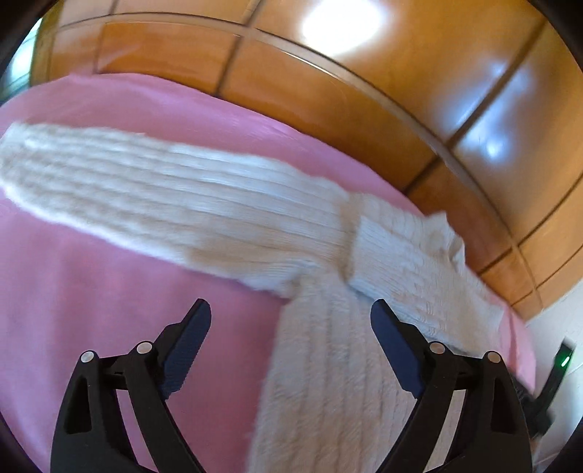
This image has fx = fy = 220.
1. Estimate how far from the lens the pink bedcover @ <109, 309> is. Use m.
0.105
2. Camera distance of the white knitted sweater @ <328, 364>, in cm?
13.6
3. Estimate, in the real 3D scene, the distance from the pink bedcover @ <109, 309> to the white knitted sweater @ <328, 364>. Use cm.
15.3
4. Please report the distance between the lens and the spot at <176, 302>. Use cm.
13.4
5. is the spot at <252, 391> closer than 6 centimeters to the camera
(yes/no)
No
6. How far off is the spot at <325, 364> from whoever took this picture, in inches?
5.3
